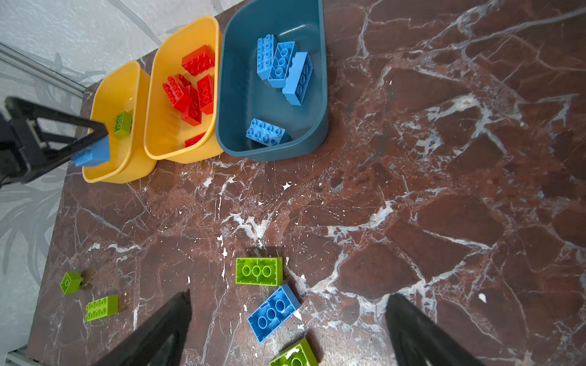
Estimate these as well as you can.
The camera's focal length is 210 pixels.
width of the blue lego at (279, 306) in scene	35 mm
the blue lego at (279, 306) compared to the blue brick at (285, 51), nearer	the blue lego
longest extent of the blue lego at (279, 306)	71 mm
